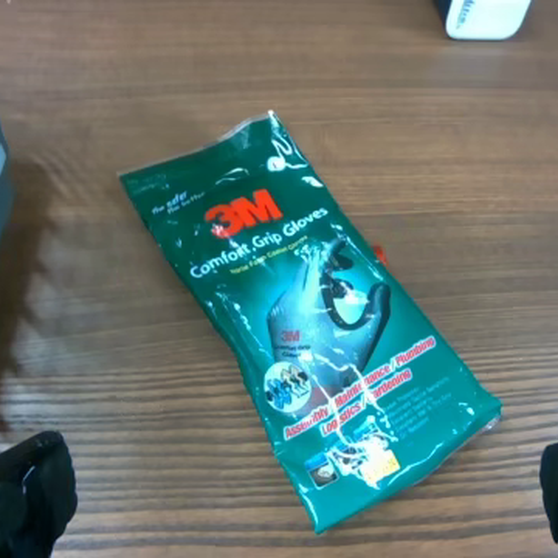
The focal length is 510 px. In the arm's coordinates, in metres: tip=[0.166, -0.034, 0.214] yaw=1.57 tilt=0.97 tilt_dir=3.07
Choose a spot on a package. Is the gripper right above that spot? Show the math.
Package: at (371, 400)
Going straight down, the gripper lands at: (266, 528)
Gap right in the picture ≈ 0.060 m
Gap up in the picture ≈ 0.072 m
Picture right, in the arm's axes = (cos(yaw), sin(yaw)) = (cos(1.57), sin(1.57)) = (0.001, 1.000)
Picture up, in the arm's axes = (-sin(yaw), cos(yaw)) = (-1.000, 0.001)
Move = gap right × picture right + gap up × picture up = 0.060 × (0.001, 1.000) + 0.072 × (-1.000, 0.001) = (-0.072, 0.060) m
Target = tip + move = (0.166, -0.034) + (-0.072, 0.060) = (0.094, 0.026) m
Distance to move = √((-0.072)² + 0.060²) = 0.094 m
Lined up (within 0.02 m)? 0.094 ≥ 0.02, so no
